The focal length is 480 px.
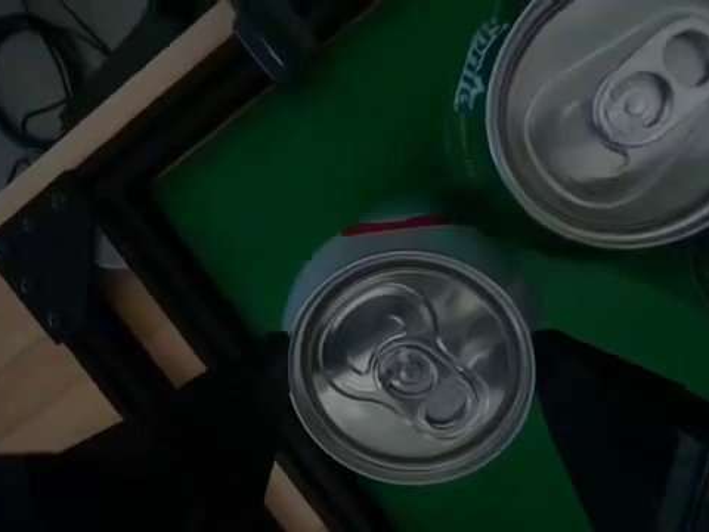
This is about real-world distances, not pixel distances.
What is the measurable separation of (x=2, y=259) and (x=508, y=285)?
0.755ft

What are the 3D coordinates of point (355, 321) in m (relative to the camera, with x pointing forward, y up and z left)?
(0.106, -0.012, 0.000)

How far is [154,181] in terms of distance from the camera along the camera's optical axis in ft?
0.729

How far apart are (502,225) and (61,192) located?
0.193 m

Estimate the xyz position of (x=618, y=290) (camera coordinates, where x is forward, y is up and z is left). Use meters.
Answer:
(0.206, -0.011, -0.115)

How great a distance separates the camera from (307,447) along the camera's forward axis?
0.236 m

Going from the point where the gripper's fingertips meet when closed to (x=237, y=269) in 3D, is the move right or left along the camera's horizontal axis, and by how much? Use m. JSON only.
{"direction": "left", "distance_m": 0.068}

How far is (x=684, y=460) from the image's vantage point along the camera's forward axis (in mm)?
60

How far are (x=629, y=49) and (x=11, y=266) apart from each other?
0.254m

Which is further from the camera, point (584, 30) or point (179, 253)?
point (179, 253)

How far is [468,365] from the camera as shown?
0.104 m

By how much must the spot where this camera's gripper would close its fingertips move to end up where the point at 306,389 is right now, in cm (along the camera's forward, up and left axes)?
(0.1, -0.8, 2.3)

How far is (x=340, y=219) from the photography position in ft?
0.716

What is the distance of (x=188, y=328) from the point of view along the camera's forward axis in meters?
0.227

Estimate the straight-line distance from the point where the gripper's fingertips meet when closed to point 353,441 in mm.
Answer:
24

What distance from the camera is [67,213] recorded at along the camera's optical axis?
211 mm

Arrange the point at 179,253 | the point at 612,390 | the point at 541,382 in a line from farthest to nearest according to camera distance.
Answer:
the point at 179,253
the point at 541,382
the point at 612,390

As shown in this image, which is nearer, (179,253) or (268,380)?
(268,380)

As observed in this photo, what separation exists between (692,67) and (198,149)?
0.188 m

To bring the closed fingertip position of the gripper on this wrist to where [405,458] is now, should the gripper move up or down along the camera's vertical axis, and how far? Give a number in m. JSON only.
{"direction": "down", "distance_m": 0.025}

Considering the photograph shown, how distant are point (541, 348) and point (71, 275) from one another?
0.208m

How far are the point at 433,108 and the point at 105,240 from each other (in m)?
0.157

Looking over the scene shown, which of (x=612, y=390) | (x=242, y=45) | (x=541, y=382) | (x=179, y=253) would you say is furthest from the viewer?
(x=179, y=253)

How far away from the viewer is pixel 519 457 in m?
0.234

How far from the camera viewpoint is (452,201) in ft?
0.685

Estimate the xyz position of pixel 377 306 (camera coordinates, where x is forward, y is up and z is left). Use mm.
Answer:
(105, -9, -5)
